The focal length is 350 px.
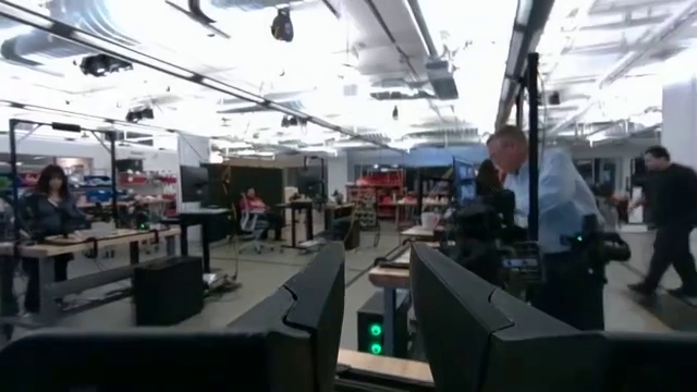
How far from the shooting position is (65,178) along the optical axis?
11.237 feet

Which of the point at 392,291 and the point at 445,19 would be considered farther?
the point at 445,19

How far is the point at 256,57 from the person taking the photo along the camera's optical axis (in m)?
4.18

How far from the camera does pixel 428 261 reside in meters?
0.09

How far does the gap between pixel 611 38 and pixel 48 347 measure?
525.1cm

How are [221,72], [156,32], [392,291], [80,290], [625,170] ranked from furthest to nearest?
1. [625,170]
2. [221,72]
3. [156,32]
4. [80,290]
5. [392,291]

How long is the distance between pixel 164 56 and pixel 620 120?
19.107 feet

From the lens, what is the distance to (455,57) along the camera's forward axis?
4213 millimetres

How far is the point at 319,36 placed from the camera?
3.87 metres

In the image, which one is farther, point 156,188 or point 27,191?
point 156,188

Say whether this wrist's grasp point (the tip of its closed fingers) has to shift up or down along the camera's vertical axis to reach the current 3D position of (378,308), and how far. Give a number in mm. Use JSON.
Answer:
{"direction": "down", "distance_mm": 698}

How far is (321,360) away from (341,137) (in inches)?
220.14

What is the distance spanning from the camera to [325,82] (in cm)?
506.5

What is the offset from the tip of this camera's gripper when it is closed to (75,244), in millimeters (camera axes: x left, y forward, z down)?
(2213, 2685, 345)

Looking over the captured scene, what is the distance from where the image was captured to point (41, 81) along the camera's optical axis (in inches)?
178.77

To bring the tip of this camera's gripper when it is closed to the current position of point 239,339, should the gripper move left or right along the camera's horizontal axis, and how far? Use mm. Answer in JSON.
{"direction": "left", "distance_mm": 22}

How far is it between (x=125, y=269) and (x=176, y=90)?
2.75m

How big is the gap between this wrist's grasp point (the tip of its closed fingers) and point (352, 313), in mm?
3486

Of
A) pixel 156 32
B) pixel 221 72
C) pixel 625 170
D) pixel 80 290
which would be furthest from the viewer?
pixel 625 170

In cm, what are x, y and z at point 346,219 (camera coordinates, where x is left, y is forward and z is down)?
(6.2, 561.9, 32.3)

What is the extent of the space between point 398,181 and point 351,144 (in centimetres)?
94.8

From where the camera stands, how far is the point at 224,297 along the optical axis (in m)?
3.89

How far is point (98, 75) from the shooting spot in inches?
170.81

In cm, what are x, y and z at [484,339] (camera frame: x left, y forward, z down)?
(-2.2, 5.9, 2.3)

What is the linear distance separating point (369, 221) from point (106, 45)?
3.96 meters

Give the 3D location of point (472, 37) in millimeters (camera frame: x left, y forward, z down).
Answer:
(-1316, 3801, -1751)

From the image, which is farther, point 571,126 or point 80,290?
point 571,126
